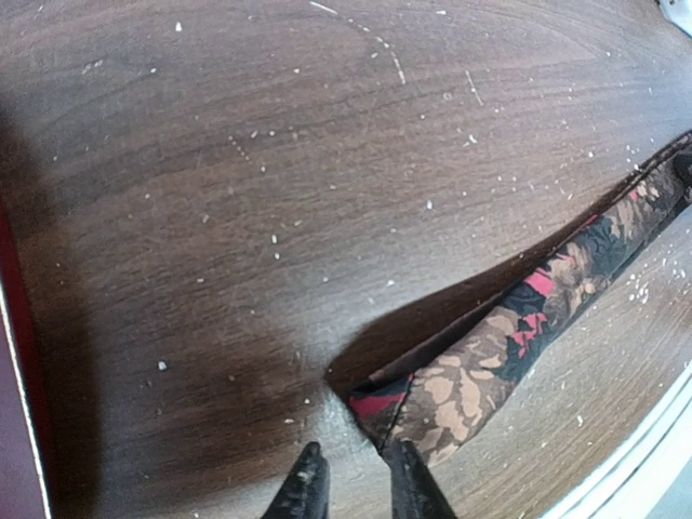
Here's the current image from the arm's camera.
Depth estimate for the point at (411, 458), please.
3.1 inches or so.
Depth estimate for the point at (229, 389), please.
4.5 inches or so.
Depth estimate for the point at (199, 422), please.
4.4 inches or so.
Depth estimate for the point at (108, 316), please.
4.0 inches or so.
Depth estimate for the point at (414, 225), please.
5.4 inches or so.
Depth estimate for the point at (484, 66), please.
6.0 inches or so.
